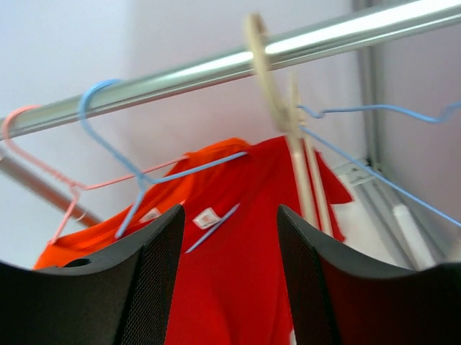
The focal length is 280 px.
the orange cloth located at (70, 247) left/right from fingers: Left by 193 mm.
the orange cloth offset from the jaw tips along pointing direction: 60 mm.
